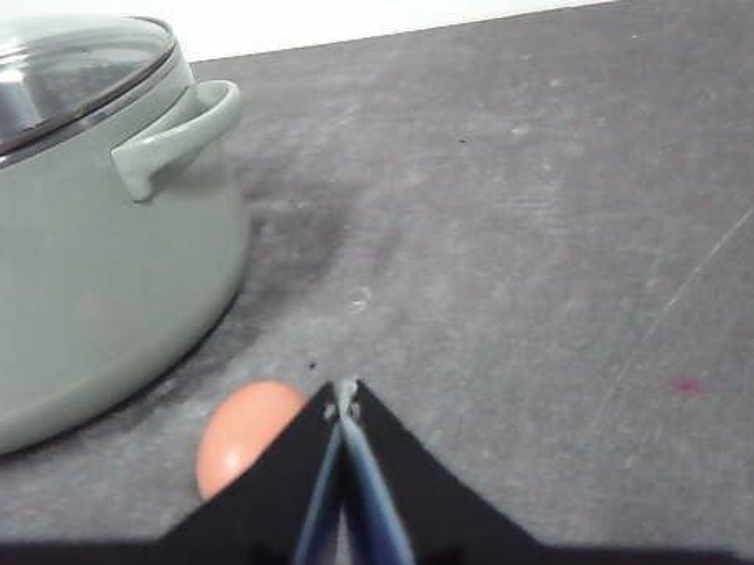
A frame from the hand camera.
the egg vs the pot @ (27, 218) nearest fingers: the egg
